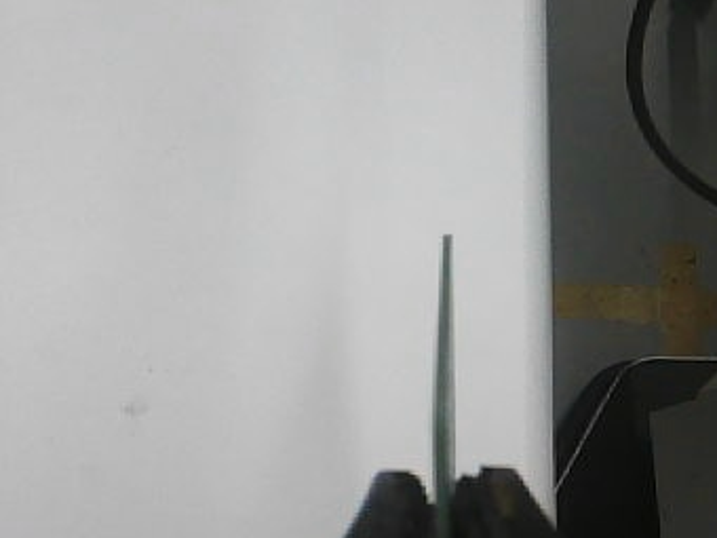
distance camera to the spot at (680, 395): 35.6 inches
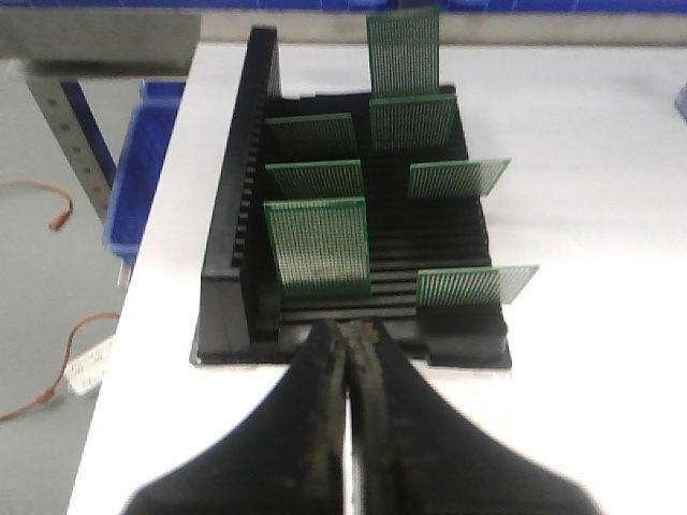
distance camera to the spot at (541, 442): 12.4 inches
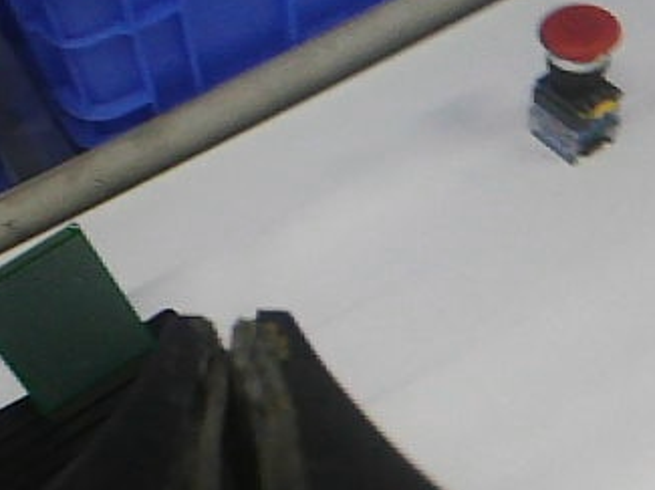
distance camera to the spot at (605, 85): 20.4 inches
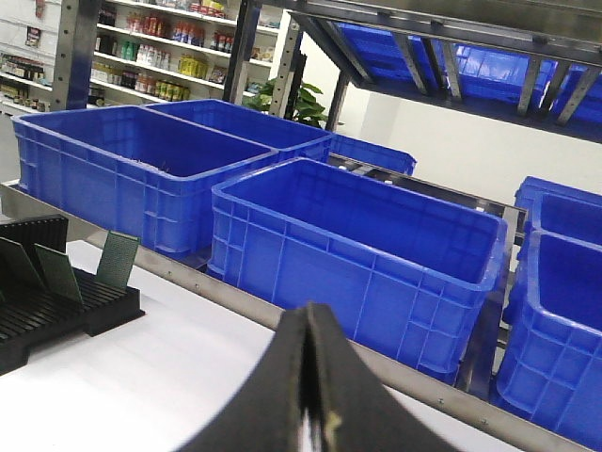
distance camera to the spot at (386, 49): 78.9 inches
